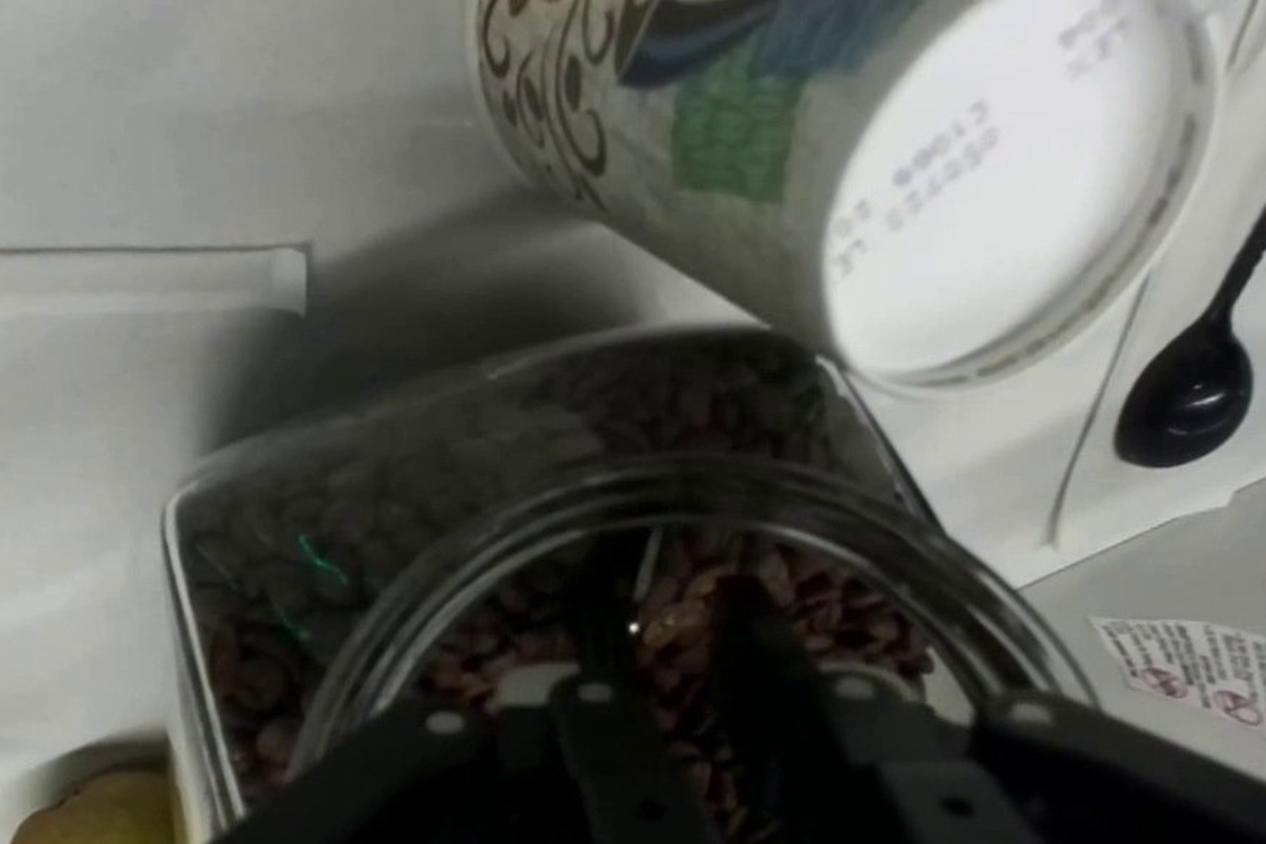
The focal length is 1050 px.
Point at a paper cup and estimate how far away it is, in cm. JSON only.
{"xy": [907, 163], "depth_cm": 13.6}
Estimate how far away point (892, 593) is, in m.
0.164
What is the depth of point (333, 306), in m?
0.243
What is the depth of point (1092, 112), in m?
0.141
